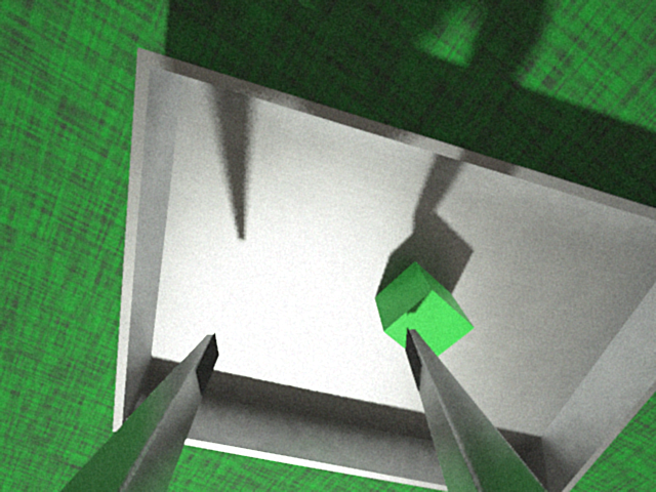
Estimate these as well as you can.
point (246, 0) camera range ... 157 mm
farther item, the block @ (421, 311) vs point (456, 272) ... point (456, 272)
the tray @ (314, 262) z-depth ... 206 mm
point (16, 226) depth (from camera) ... 197 mm
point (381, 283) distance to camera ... 212 mm
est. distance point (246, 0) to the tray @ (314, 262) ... 137 mm
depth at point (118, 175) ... 187 mm
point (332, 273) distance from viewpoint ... 208 mm
